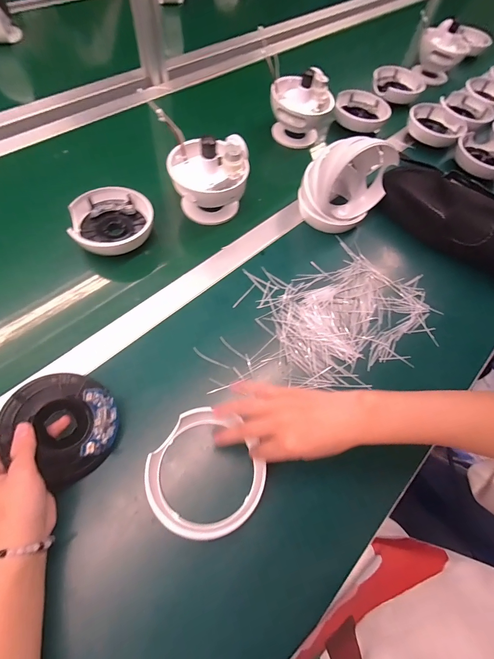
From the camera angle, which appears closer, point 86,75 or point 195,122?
point 195,122

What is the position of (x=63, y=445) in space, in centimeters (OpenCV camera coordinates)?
(-18.2, 11.5, 30.9)

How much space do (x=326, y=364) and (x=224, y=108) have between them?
0.624 m

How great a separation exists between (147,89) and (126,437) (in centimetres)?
74.2

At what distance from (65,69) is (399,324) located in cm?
156.3

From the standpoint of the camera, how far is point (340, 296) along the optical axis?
459 mm

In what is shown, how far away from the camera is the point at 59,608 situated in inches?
10.71

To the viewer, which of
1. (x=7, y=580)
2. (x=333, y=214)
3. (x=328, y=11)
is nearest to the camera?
(x=7, y=580)

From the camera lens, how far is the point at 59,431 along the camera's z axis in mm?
319

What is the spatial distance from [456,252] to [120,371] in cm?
54.8

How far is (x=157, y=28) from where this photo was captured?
625mm

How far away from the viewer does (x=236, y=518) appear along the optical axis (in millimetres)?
297

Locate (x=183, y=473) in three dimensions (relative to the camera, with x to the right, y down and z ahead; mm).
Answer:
(-68, 154, 333)

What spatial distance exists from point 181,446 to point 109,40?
1.616 m

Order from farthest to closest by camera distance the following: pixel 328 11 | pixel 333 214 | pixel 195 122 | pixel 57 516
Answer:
pixel 328 11, pixel 195 122, pixel 333 214, pixel 57 516

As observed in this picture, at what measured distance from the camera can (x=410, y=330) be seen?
446 millimetres

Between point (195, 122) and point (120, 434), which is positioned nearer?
point (120, 434)

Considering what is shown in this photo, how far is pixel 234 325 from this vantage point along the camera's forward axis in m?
0.424

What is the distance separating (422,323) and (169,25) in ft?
3.784

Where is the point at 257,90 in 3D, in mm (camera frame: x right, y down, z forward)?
(21, -479, 624)

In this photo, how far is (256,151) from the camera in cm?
69.0

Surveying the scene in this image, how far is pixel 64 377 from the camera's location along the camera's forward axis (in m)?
0.328

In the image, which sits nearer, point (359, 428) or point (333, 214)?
point (359, 428)
